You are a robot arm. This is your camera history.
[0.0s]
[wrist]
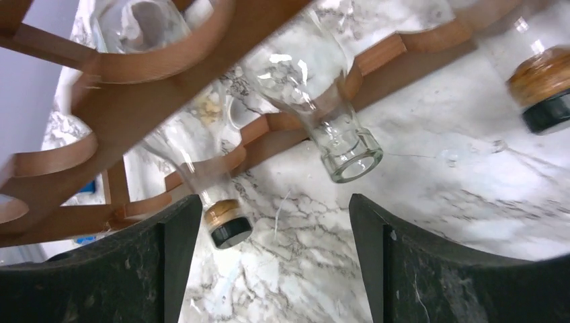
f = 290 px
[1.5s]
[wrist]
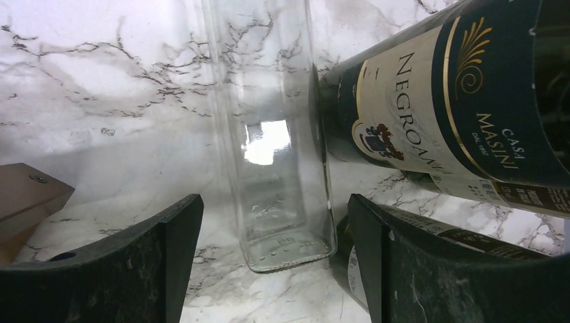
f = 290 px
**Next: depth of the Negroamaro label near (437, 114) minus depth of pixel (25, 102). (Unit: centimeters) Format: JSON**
{"answer_cm": -5.6}

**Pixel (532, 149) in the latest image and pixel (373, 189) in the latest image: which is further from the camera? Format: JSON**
{"answer": "pixel (373, 189) in the latest image"}

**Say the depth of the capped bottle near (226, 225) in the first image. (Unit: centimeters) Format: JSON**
{"answer_cm": 19.3}

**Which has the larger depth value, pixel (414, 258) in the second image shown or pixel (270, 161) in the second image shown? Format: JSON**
{"answer": "pixel (270, 161) in the second image shown"}

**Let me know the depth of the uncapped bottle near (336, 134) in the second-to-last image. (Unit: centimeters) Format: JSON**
{"answer_cm": 15.2}

